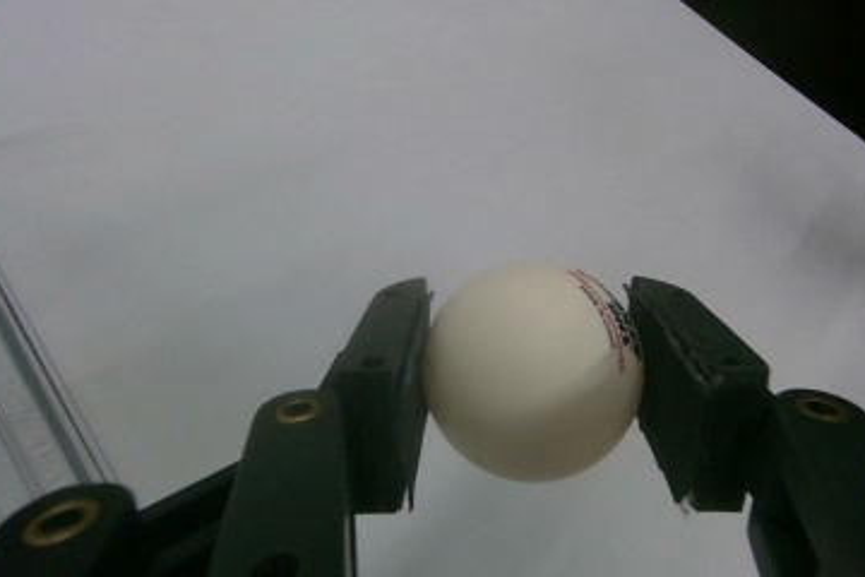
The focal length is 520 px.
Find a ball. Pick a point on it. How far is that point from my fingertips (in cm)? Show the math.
Where the fingertips would meet: at (522, 323), depth: about 11.4 cm
Ball: at (532, 371), depth: about 7.0 cm
Forward = object depth - fingertip depth = 7.0 - 11.4 = -4.4 cm
Right of the fingertips: about -0.2 cm
Down from the fingertips: about 0.4 cm
Straight-line distance = sqrt(forward^2 + right^2 + down^2) = sqrt((-4.4)^2 + (-0.2)^2 + 0.4^2) = 4.4 cm
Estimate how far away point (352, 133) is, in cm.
27.2
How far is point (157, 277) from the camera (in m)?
0.198
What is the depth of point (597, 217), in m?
0.298
